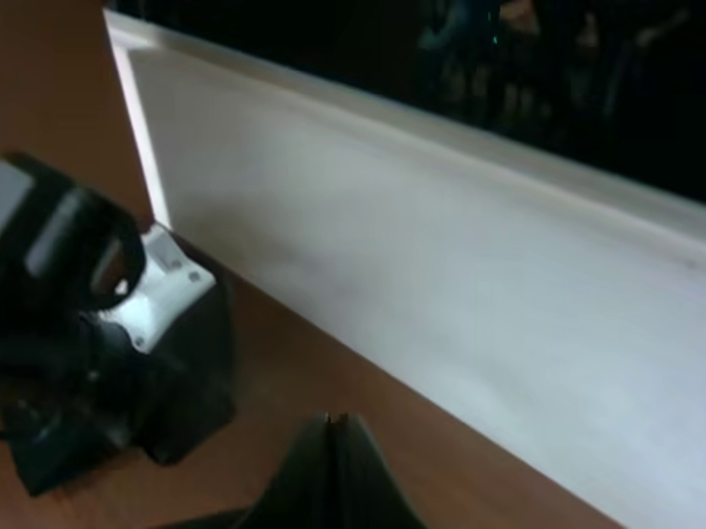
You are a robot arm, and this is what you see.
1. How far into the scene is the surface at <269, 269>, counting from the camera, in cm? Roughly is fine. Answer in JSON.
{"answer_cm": 80}
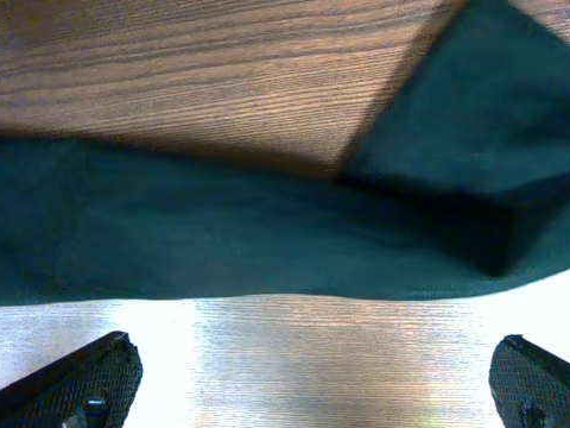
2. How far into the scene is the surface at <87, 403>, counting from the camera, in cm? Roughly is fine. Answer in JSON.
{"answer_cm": 8}
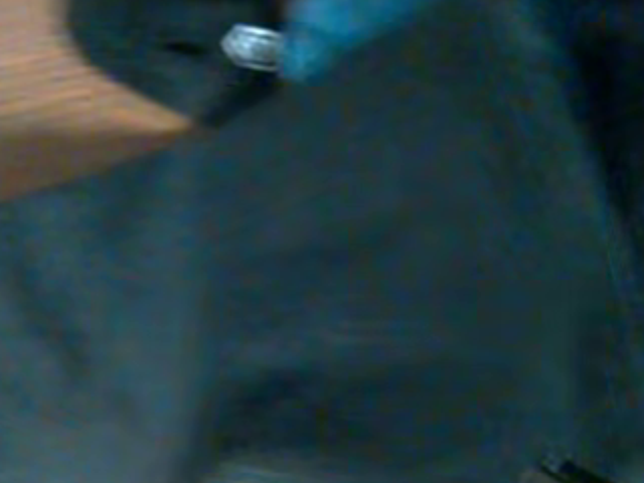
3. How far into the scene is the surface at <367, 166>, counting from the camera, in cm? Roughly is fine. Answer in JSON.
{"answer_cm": 22}
